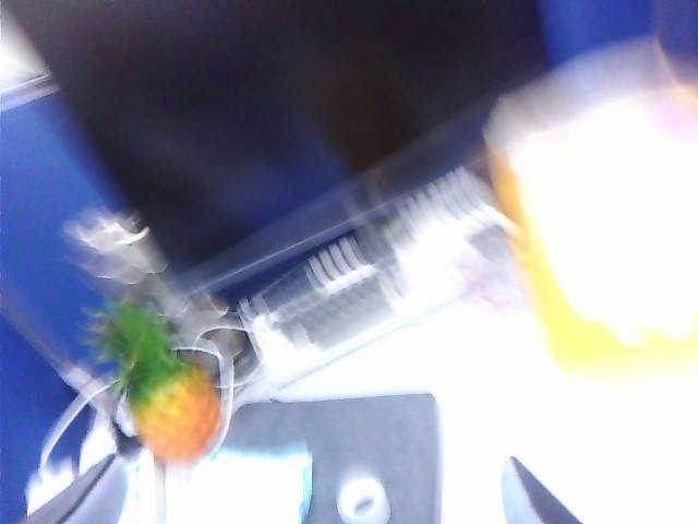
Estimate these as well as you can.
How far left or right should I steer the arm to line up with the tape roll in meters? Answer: Maybe 0.011 m right.
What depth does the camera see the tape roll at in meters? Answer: Roughly 0.461 m.
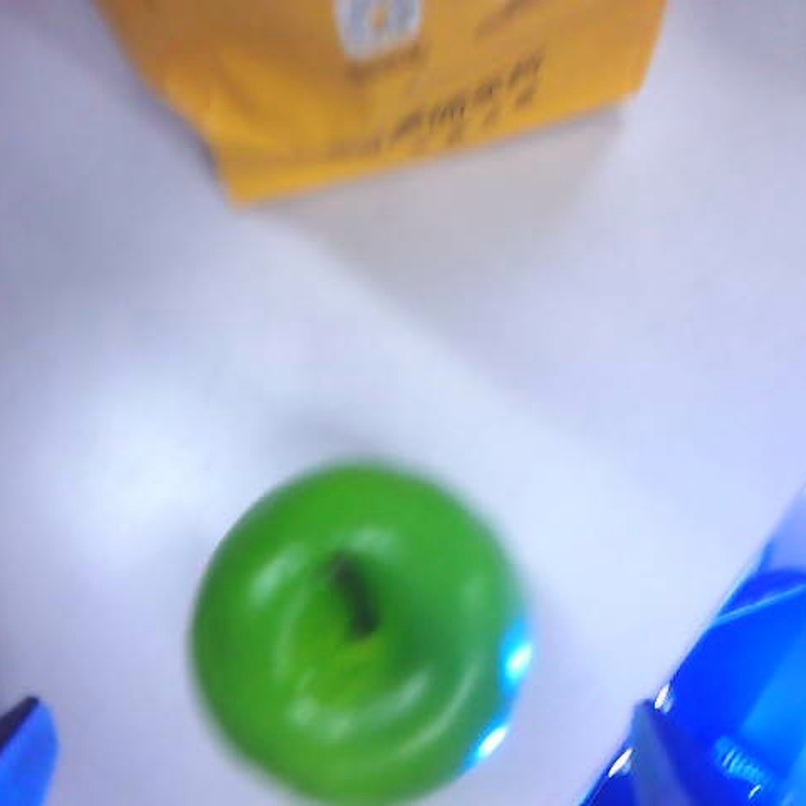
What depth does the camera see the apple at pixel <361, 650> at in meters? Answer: Roughly 0.166 m.
